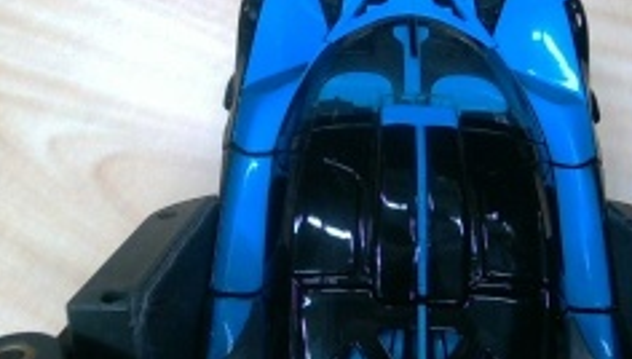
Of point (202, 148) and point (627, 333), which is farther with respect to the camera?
point (202, 148)

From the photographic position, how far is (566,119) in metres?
0.086

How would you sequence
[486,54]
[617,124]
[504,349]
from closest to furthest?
1. [504,349]
2. [486,54]
3. [617,124]

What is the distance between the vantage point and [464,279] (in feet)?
0.229

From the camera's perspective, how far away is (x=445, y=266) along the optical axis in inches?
2.76

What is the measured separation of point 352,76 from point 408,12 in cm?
1.6

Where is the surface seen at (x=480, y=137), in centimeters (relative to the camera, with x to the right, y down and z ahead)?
(2.2, -0.6, 7.8)

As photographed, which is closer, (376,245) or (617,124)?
(376,245)

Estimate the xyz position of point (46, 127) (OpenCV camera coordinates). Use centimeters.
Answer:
(-6.9, -1.3, 15.5)

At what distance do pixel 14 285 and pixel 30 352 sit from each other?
8.5cm

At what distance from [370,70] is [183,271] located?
1.64 inches

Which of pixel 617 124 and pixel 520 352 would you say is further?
pixel 617 124

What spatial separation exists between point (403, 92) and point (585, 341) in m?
0.043

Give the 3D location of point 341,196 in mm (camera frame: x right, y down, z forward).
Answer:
(3, 2, 75)

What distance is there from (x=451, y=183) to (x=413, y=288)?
0.048 ft

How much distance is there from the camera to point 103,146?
0.494 feet

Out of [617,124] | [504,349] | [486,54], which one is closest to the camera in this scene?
[504,349]

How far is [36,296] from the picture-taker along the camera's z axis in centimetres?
13.6

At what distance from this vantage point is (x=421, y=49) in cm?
9.3

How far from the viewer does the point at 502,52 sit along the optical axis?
0.093 m

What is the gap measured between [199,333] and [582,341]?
5.0 cm

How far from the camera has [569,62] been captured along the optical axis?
9.0cm

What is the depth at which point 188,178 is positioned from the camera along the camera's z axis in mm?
144
